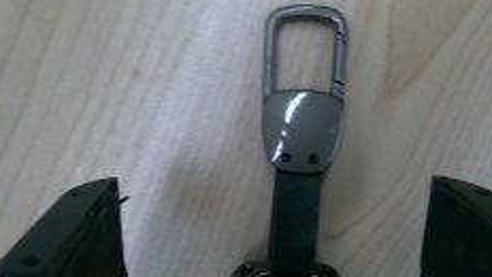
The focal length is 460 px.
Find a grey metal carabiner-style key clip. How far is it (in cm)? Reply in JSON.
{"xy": [303, 111], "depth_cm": 11.6}
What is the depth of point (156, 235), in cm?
13.4
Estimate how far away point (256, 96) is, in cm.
12.6
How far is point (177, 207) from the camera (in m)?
0.132
